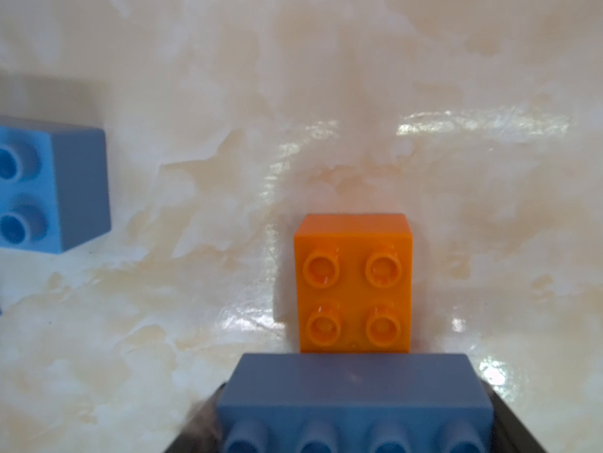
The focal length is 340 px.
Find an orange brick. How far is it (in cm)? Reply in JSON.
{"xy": [354, 285], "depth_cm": 9.3}
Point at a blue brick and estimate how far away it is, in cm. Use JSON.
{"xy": [356, 421], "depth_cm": 7.6}
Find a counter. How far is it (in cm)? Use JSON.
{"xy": [544, 180], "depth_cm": 10.4}
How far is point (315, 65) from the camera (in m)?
0.099
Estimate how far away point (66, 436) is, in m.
0.134
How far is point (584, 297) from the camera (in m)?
0.112
